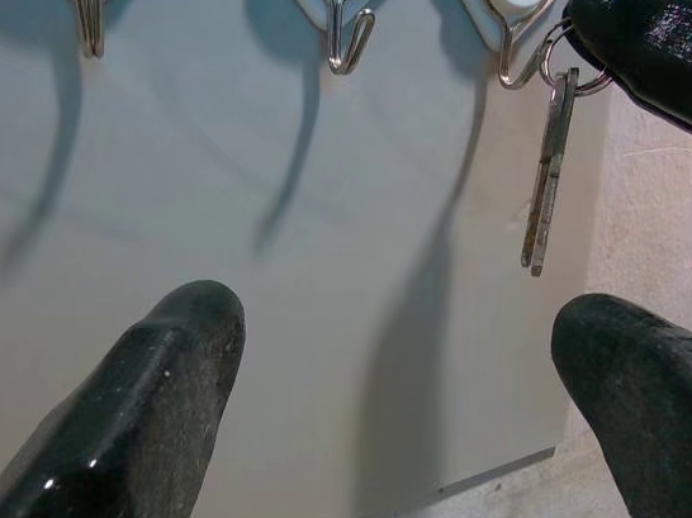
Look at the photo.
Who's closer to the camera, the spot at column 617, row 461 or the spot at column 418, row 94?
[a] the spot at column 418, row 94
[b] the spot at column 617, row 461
[b]
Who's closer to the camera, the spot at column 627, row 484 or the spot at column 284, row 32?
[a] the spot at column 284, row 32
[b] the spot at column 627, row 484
[b]
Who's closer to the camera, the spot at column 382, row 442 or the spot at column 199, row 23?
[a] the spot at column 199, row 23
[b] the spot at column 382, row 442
[a]
